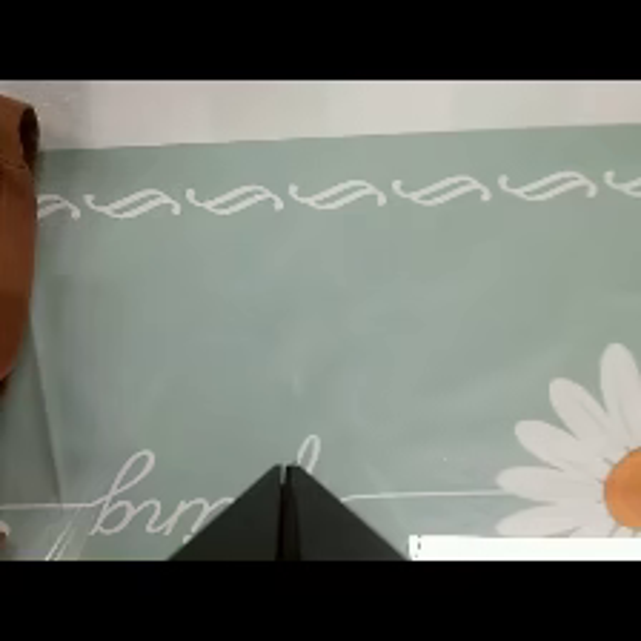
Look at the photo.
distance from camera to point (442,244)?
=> In this image, the depth of point (442,244) is roughly 25.1 cm.
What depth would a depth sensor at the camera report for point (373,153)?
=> Measured from the camera, point (373,153) is 24.4 cm away.
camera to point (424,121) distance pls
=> In camera coordinates, point (424,121) has a depth of 23.9 cm.
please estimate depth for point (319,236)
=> Relative to the camera, point (319,236) sits at a depth of 25.2 cm.
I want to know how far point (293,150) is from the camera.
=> The z-distance from the camera to point (293,150) is 24.4 cm.
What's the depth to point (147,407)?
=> Along the camera's viewing axis, point (147,407) is 27.2 cm out.
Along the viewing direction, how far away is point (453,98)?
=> Point (453,98) lies at roughly 23.6 cm from the camera.
